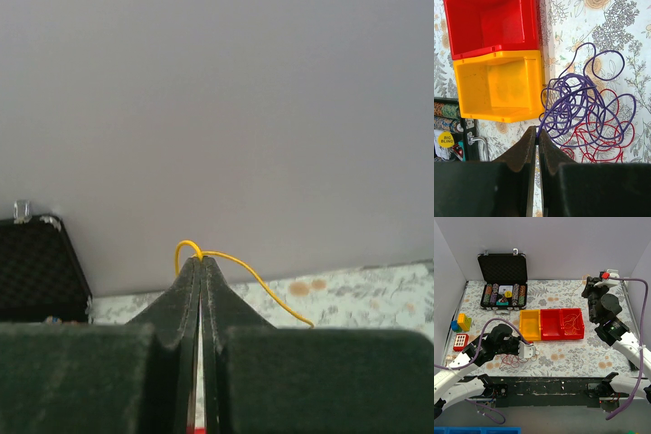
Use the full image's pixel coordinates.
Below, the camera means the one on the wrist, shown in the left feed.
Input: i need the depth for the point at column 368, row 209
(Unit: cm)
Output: 65.2 cm
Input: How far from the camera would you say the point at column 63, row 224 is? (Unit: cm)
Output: 62.3 cm
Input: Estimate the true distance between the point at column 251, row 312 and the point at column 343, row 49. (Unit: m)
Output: 0.505 m
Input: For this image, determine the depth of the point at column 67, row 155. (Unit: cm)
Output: 56.3 cm
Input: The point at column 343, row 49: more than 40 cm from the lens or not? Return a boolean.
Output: true
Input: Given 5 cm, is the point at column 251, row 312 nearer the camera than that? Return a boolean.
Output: false
